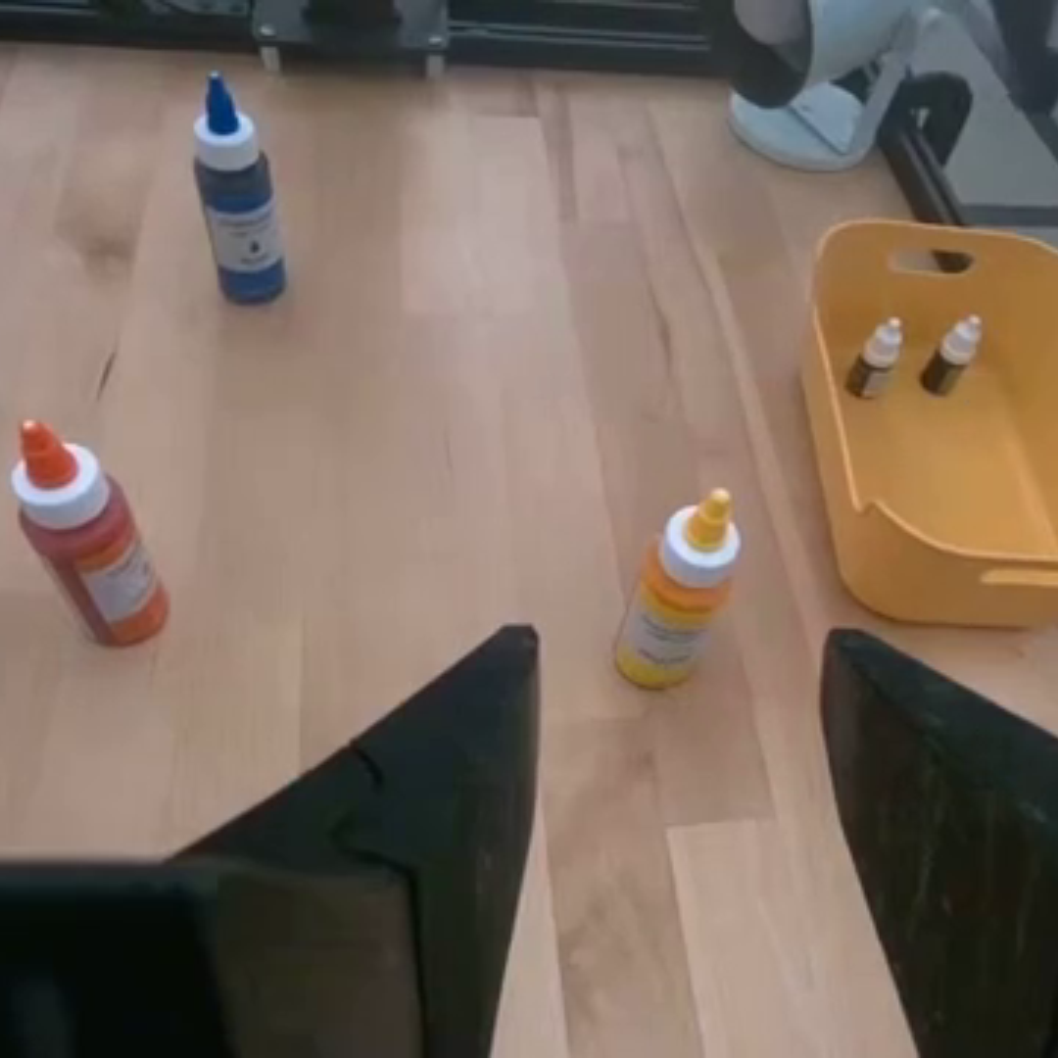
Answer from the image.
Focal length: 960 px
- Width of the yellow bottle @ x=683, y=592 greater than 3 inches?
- No
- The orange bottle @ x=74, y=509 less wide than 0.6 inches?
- No
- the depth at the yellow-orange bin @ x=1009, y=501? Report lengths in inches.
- Looks like 19.4 inches.
